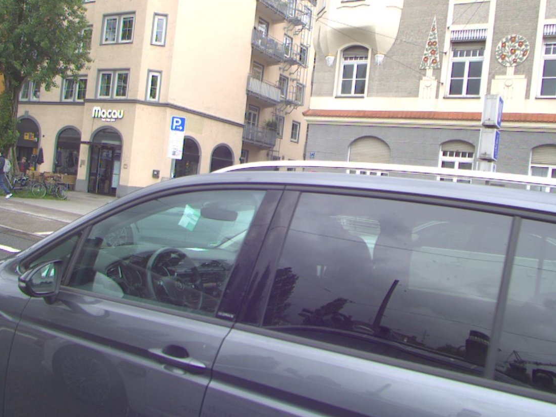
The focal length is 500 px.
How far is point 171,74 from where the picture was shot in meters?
26.9

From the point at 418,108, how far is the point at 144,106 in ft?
48.6

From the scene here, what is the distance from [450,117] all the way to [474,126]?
0.91 metres

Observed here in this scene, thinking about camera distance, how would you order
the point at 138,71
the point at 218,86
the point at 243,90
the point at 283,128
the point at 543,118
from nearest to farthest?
1. the point at 543,118
2. the point at 138,71
3. the point at 218,86
4. the point at 243,90
5. the point at 283,128

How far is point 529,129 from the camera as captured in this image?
1778 centimetres

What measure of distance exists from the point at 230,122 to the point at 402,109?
14000 millimetres

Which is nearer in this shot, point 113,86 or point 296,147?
point 113,86

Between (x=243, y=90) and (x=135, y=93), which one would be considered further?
(x=243, y=90)

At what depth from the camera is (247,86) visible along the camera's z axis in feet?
107

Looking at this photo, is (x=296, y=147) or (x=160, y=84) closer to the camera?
(x=160, y=84)

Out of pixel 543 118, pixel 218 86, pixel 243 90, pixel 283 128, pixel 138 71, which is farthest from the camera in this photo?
pixel 283 128

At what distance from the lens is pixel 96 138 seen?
28573mm

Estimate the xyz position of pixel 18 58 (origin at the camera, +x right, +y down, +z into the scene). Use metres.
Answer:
(-10.72, -5.95, 20.56)

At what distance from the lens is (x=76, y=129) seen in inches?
1213

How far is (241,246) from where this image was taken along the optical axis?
3.40 metres

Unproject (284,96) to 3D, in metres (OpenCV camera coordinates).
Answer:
(0.45, -8.37, 38.86)

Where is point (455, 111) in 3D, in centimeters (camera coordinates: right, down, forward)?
(679, -358, 1913)

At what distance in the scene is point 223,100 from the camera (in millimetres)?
30833

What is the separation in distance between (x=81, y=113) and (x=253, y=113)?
1155 cm

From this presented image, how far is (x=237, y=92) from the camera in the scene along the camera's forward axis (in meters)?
31.9

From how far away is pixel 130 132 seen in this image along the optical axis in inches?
1066

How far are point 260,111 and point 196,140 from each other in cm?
854

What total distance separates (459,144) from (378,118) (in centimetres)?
333
